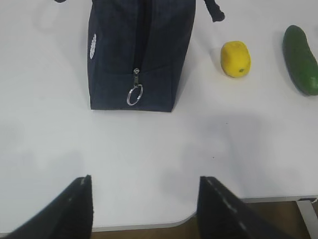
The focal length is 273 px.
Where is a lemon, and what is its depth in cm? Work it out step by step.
Location: (236, 58)
Opposite edges: (236, 40), (236, 77)
Span in pixels = 77 - 40 = 37 px
True span ≈ 6.8 cm
Distance from the camera = focal length * true span / span in pixels = 273 * 6.8 / 37 = 50.2 cm
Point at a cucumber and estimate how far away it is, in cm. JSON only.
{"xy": [301, 53], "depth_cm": 48.4}
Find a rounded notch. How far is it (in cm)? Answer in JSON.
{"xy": [184, 219], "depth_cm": 34.3}
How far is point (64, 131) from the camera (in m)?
0.402
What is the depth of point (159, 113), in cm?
43.1
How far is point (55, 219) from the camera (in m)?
0.083
